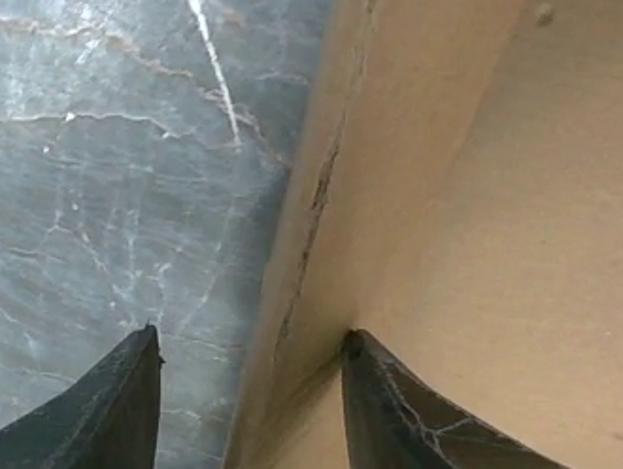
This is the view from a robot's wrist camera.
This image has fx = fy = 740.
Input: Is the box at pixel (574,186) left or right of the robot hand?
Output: Right for the box at pixel (574,186).
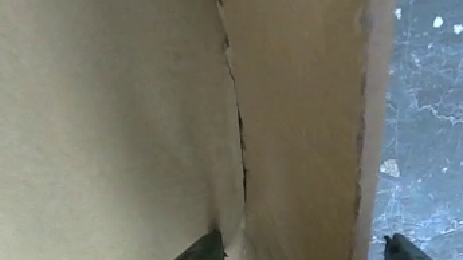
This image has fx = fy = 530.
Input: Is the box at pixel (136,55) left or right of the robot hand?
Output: Left for the box at pixel (136,55).
